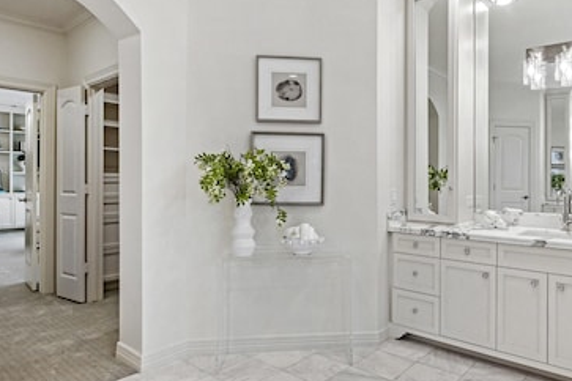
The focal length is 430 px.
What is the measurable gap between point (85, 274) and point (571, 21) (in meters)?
4.73

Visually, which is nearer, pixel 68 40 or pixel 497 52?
pixel 497 52

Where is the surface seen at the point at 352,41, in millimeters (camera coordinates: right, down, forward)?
(492, -1062, 3028)

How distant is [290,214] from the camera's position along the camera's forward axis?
10.0 ft

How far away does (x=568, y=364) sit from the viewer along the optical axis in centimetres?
222

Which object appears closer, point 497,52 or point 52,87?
point 497,52

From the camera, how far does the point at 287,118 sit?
303 centimetres

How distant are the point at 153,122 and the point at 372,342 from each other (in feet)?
6.99

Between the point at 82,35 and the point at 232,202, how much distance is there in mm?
2751

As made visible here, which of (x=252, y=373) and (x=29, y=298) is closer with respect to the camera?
(x=252, y=373)

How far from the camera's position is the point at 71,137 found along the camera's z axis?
4569 millimetres

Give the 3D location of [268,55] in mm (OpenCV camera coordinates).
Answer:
(-95, -937, 3047)

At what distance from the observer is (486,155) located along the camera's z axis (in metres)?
3.10

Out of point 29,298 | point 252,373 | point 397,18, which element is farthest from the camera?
point 29,298

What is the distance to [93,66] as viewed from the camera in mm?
4439

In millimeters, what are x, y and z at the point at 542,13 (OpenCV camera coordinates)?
(1868, -1287, 2868)

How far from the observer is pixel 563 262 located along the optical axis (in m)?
2.25

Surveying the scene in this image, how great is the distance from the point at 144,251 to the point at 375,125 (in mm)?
1761

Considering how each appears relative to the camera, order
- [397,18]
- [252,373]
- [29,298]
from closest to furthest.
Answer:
[252,373], [397,18], [29,298]

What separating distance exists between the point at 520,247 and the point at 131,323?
254 cm

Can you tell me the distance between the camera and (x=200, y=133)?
3046mm

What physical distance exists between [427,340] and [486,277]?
2.31 feet

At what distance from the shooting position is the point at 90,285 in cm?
448
